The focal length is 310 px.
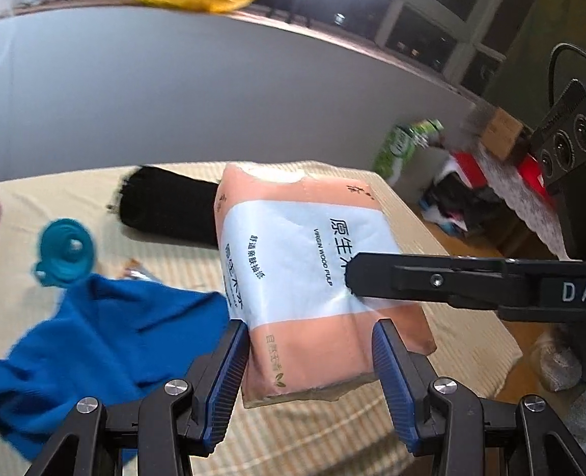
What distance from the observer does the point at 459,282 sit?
0.308ft

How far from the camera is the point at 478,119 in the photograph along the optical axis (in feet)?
3.343

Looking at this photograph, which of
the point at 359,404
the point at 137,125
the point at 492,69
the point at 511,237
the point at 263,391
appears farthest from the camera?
the point at 492,69

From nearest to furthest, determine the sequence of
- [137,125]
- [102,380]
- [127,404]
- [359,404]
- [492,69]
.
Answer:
[127,404], [102,380], [359,404], [137,125], [492,69]

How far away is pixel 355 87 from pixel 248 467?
32.52 inches

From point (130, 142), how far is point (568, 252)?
0.730 m

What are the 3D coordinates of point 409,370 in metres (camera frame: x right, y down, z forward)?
(0.033, 0.039, 0.081)

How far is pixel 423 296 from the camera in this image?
0.110 meters

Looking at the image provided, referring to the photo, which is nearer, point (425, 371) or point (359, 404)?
point (425, 371)

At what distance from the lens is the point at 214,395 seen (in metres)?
0.075

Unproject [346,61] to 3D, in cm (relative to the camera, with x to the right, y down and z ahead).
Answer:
(12.8, -43.8, 68.3)

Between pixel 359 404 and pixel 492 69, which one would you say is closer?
pixel 359 404

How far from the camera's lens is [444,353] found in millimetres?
319

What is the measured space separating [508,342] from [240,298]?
1.426 ft

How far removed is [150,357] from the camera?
0.216m

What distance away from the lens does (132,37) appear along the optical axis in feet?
1.457

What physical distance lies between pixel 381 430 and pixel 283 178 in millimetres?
226

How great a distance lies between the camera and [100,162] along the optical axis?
593 millimetres

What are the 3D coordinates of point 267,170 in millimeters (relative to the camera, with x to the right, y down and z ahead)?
(-12, -32, 146)

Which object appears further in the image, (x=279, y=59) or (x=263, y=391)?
(x=279, y=59)

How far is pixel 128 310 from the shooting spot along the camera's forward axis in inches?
8.92

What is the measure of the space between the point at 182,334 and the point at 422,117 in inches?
38.98
